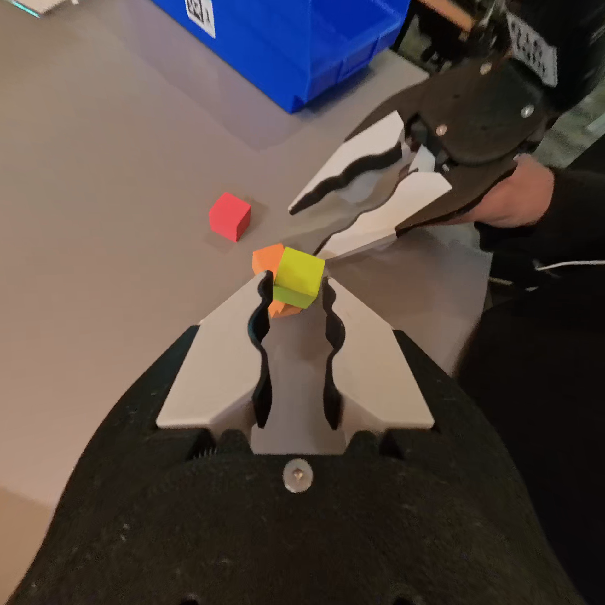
[INFO] the surface at column 587, row 34 depth from viewpoint: 11 centimetres.
[INFO] range the surface at column 389, row 274 to the surface at column 541, row 459: 17 centimetres.
[INFO] the surface at column 25, row 403 distance to camera: 16 centimetres.
[INFO] which nearer the surface at column 16, row 439 or the surface at column 389, row 274: The surface at column 16, row 439.
[INFO] the surface at column 573, row 72 depth from viewpoint: 12 centimetres.
